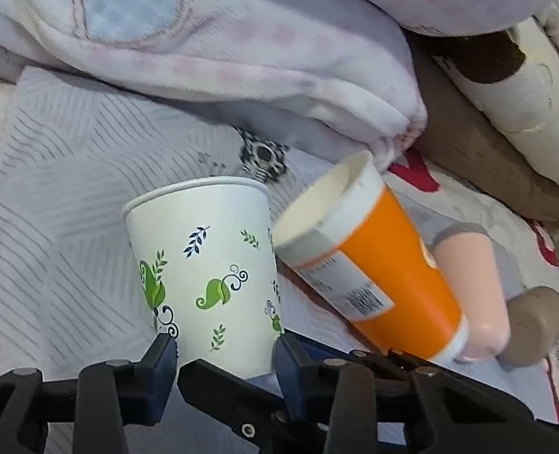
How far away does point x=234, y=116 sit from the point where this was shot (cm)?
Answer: 28.1 cm.
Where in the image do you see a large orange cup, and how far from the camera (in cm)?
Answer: x=377, y=265, 22.6 cm
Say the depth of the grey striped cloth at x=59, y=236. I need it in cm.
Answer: 18.3 cm.
